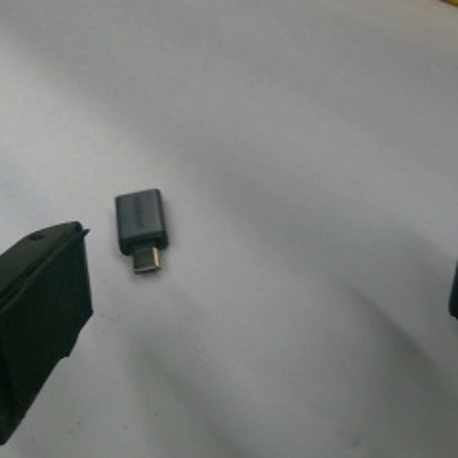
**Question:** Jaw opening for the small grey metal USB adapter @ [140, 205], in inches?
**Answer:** Somewhere near 0.5 inches.

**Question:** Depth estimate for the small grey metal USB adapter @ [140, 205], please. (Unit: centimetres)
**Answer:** Roughly 12.9 centimetres.

